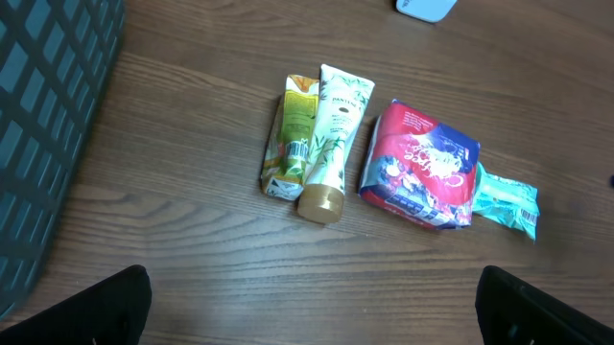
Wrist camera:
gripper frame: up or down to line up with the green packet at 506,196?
down
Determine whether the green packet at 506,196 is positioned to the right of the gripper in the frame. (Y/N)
Y
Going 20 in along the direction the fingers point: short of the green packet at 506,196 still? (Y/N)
N
